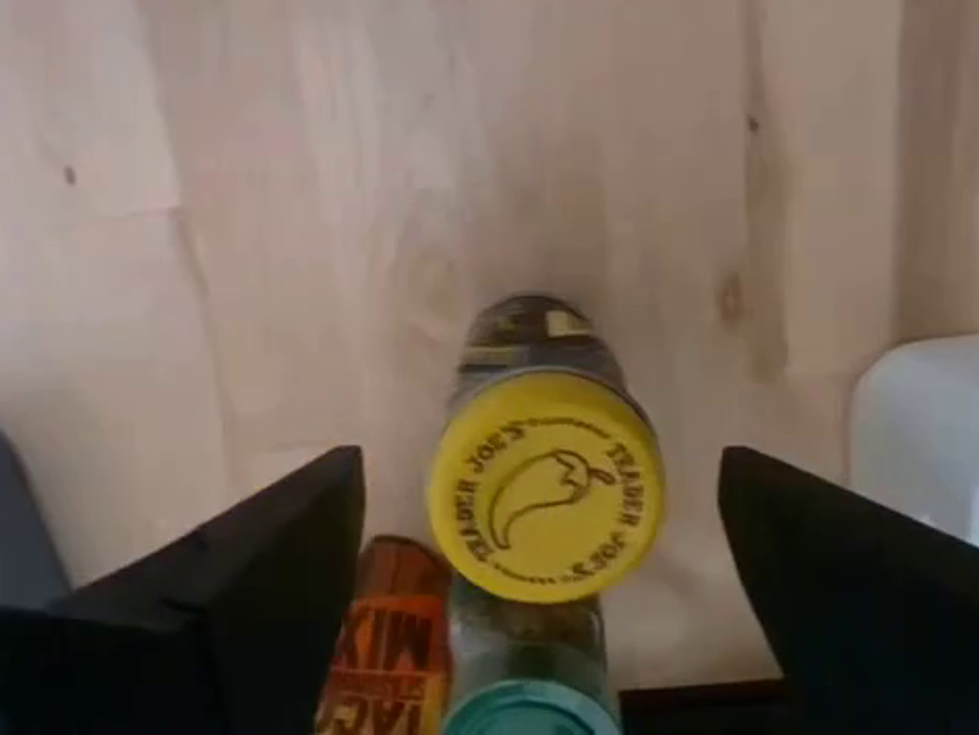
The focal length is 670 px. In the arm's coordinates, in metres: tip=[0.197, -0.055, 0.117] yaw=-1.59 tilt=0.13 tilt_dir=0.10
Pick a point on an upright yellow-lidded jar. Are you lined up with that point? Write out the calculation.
Upright yellow-lidded jar: at (545, 487)
Where the gripper would land: (534, 446)
Gap right in the image ~ 0.002 m
Gap up in the image ~ -0.009 m
Image right, in the arm's axes = (cos(yaw), sin(yaw)) = (cos(-1.59), sin(-1.59)) = (-0.019, -1.000)
Image up, in the arm's axes = (-sin(yaw), cos(yaw)) = (1.000, -0.019)
Move = gap right * image right + gap up * image up = 0.002 * (-0.019, -1.000) + (-0.009) * (1.000, -0.019) = (-0.009, -0.002) m
Target = tip + move = (0.197, -0.055) + (-0.009, -0.002) = (0.188, -0.057) m
Distance to move = sqrt((-0.009)**2 + (-0.002)**2) = 0.009 m
Lined up (within 0.02 m)? 0.009 < 0.02, so yes
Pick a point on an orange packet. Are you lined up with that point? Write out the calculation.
Orange packet: at (402, 622)
Where the gripper would land: (534, 446)
Gap right in the image ~ -0.037 m
Gap up in the image ~ -0.084 m
Image right, in the arm's axes = (cos(yaw), sin(yaw)) = (cos(-1.59), sin(-1.59)) = (-0.019, -1.000)
Image up, in the arm's axes = (-sin(yaw), cos(yaw)) = (1.000, -0.019)
Move = gap right * image right + gap up * image up = -0.037 * (-0.019, -1.000) + (-0.084) * (1.000, -0.019) = (-0.083, 0.039) m
Target = tip + move = (0.197, -0.055) + (-0.083, 0.039) = (0.114, -0.016) m
Distance to move = sqrt((-0.083)**2 + 0.039**2) = 0.092 m
Lined up (within 0.02 m)? 0.092 >= 0.02, so no
